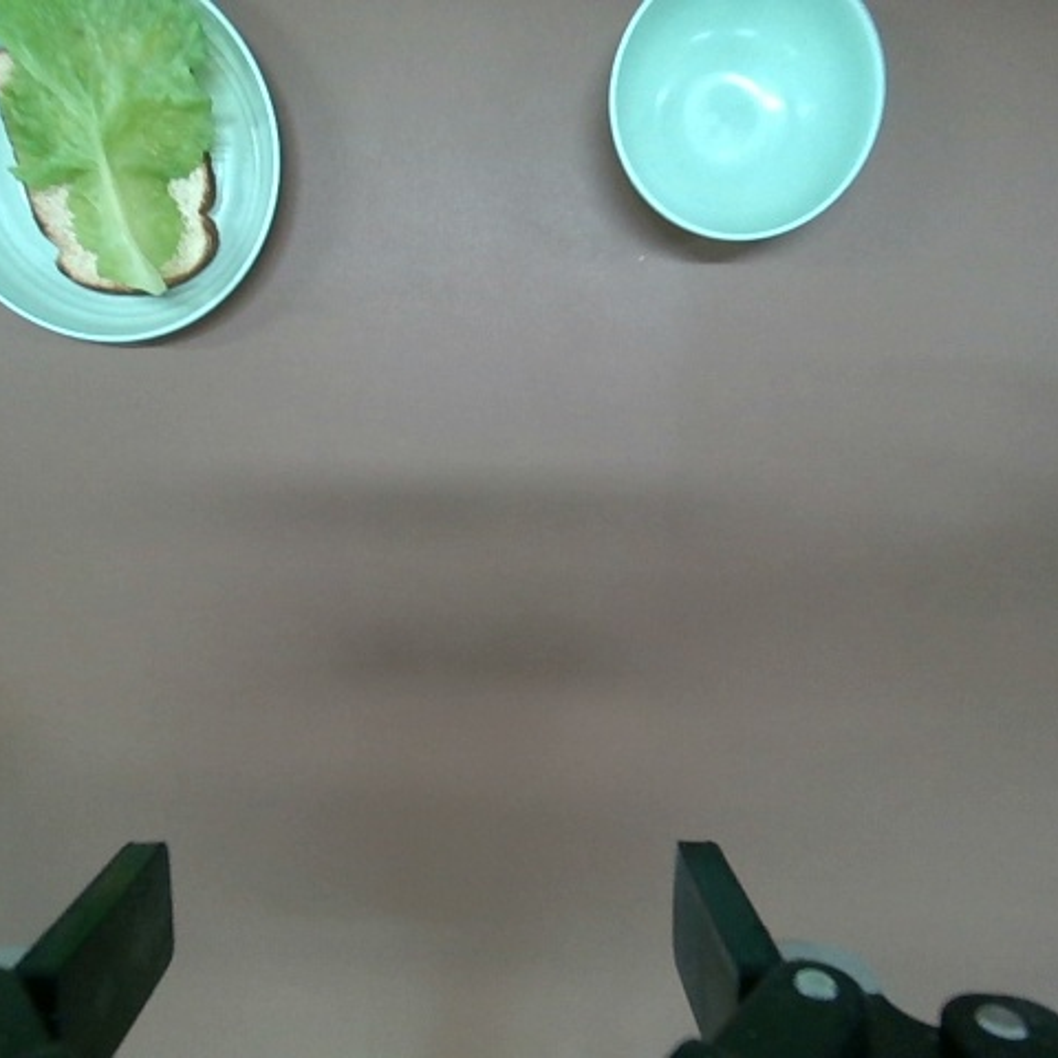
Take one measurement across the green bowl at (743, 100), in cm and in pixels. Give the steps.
Actual size ≈ 13.1 cm
Opposite edges: (611, 120), (880, 120)
Apparent size = 880 - 611 = 269 px
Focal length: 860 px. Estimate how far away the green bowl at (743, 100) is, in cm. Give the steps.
Depth = focal length × actual size / apparent size = 860 × 13.1 / 269 = 41.9 cm
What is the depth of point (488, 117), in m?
0.473
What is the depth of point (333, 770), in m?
0.560
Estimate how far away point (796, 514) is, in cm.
51.5
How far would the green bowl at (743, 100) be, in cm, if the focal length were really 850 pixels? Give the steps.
Depth = focal length × actual size / apparent size = 850 × 13.1 / 269 = 41.4 cm
